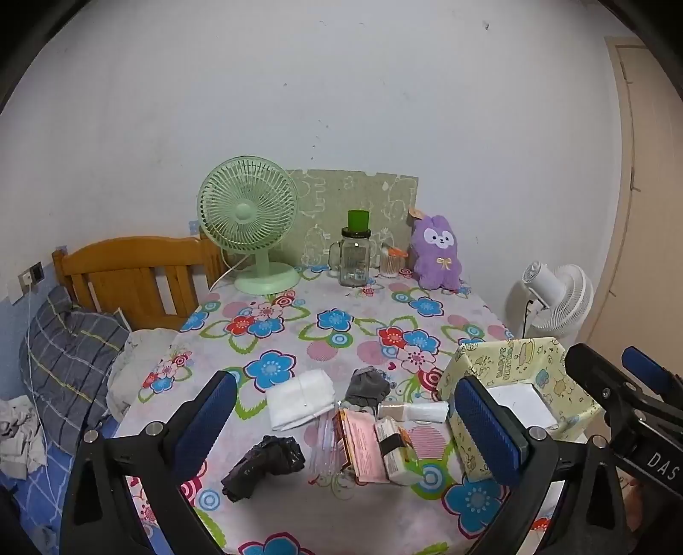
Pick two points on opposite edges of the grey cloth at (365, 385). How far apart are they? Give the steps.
Physical span ≈ 5.4 cm
Edge pixels: (350, 380), (388, 393)
Apparent span = √((388 - 350)² + (393 - 380)²) = 40 px
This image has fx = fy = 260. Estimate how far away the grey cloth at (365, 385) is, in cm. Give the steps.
Distance = focal length · physical span / apparent span = 260 · 5.4 / 40 = 35.1 cm
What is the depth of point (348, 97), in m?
0.558
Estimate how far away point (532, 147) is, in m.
0.614
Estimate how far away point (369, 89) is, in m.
0.547
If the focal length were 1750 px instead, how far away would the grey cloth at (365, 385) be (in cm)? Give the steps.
Distance = focal length · physical span / apparent span = 1750 · 5.4 / 40 = 236.2 cm
